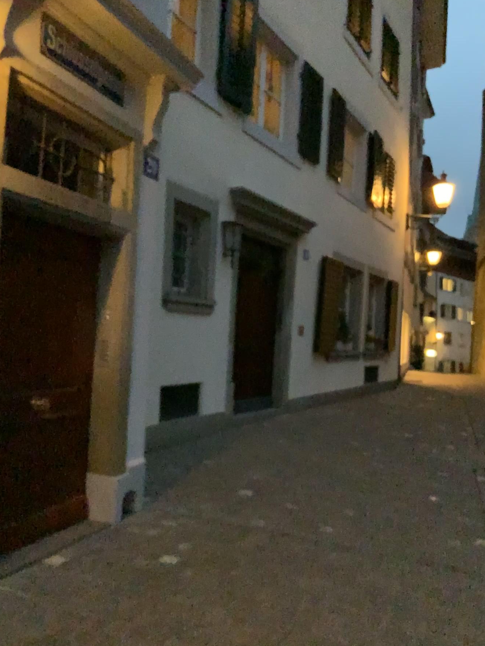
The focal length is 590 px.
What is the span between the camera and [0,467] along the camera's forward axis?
9.72 feet

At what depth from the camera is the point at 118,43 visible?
340 cm

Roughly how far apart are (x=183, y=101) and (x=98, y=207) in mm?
1610

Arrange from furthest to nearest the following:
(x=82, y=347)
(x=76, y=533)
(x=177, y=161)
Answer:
1. (x=177, y=161)
2. (x=82, y=347)
3. (x=76, y=533)

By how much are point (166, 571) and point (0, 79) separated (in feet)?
8.37

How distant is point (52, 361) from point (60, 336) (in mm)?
164

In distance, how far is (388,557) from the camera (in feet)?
11.4

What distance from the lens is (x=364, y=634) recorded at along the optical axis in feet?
8.59

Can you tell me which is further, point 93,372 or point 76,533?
point 93,372

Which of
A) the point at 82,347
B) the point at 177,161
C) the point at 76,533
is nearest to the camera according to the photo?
the point at 76,533

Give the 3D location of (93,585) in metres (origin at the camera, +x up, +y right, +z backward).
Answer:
(-1.28, -0.73, -2.87)

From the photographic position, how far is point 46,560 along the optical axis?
10.2 feet

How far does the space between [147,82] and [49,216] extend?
1.23m

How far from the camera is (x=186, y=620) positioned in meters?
2.60

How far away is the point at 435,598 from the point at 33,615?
1955 millimetres

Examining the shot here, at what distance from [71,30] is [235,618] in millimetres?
3065

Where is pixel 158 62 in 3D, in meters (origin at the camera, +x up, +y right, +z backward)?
(1.62, -0.52, -3.65)

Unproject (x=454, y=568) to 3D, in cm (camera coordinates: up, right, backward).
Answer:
(-142, 122, -341)

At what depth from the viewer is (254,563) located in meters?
3.25

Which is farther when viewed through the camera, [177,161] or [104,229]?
[177,161]

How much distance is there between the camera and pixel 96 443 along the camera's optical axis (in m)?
3.76

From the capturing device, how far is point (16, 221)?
9.89ft
